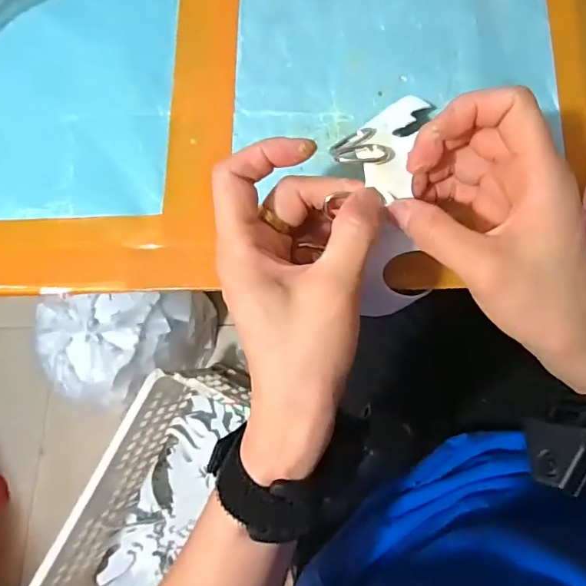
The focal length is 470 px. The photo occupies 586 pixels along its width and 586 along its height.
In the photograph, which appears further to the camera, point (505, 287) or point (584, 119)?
point (584, 119)

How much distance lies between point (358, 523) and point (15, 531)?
95.5 cm

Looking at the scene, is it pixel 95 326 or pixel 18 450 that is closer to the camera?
pixel 95 326

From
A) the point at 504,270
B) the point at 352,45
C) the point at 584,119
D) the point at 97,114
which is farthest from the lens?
the point at 97,114

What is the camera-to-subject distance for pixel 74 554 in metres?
0.918

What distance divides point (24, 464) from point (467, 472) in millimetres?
1003

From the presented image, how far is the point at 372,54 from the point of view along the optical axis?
0.987 ft

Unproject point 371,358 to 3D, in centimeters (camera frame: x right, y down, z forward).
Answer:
(7.8, 5.7, 44.1)

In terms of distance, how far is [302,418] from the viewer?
8.62 inches

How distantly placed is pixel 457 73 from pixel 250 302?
21.0 centimetres

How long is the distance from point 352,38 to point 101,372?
75.7 cm

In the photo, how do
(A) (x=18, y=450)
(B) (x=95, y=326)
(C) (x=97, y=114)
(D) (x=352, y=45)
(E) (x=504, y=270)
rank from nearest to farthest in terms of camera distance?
(E) (x=504, y=270), (D) (x=352, y=45), (C) (x=97, y=114), (B) (x=95, y=326), (A) (x=18, y=450)

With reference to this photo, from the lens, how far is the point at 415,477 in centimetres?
41.4

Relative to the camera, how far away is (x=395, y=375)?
436 millimetres

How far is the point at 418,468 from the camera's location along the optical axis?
1.373 ft

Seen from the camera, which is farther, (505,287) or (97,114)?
(97,114)

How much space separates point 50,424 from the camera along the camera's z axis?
3.746 ft

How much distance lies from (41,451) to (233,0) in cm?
102.3

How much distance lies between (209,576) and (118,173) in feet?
0.776

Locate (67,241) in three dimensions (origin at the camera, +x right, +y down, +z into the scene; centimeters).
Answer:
(-13.8, -3.8, 34.1)

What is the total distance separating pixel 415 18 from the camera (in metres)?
0.298

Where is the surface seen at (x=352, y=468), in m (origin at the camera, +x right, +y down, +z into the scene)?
(0.059, 0.147, 0.430)

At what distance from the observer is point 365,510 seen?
0.413m
